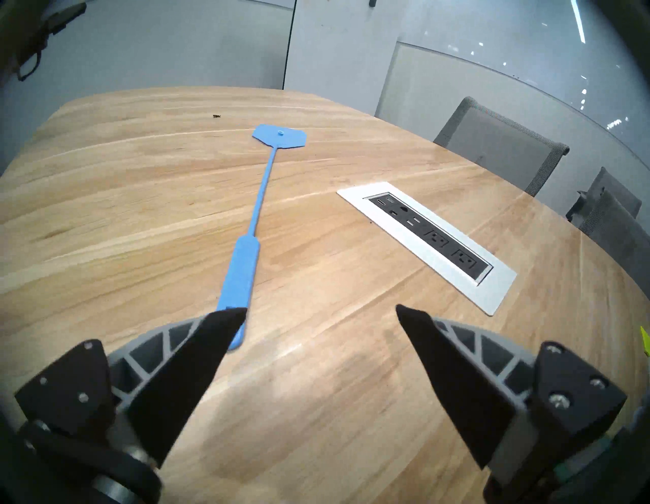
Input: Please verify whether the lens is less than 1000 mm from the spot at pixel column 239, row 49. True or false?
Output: false
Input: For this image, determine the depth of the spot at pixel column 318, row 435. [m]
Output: It's about 0.130 m away.
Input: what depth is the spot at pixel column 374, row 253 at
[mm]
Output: 268 mm or so.
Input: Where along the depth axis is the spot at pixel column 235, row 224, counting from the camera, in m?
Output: Looks like 0.255 m.
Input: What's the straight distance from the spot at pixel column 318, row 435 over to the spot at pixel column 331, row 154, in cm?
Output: Around 44.5 cm, point to point.
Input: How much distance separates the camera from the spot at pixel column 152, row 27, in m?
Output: The depth is 1.281 m.
